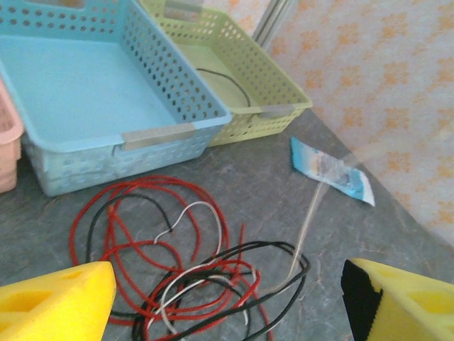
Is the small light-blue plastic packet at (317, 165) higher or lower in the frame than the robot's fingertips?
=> higher
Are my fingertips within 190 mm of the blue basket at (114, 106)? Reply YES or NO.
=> NO
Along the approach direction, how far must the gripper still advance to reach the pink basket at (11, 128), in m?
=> around 0.136 m
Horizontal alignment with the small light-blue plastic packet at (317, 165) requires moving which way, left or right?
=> right
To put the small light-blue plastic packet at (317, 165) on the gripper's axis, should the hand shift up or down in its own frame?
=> down
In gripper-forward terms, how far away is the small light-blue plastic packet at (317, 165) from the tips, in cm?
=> around 39.1 cm
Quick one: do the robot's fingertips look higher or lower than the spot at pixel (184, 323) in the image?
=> higher
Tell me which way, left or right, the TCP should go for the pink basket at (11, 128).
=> left
